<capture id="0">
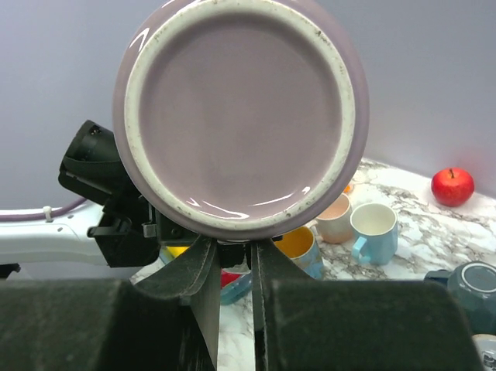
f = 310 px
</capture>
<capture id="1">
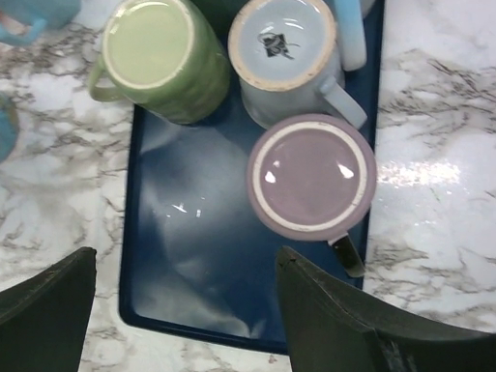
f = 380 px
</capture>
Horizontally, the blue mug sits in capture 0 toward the right.
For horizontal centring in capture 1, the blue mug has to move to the right.
